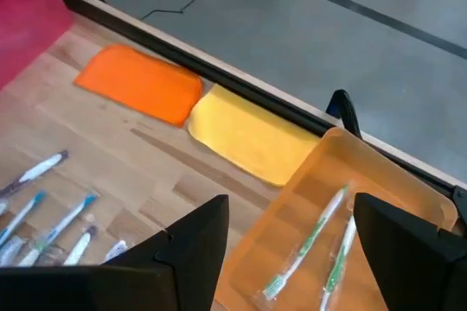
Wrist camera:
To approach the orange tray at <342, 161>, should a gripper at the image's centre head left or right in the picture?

Right

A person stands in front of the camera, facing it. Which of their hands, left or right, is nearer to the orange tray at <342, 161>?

Left

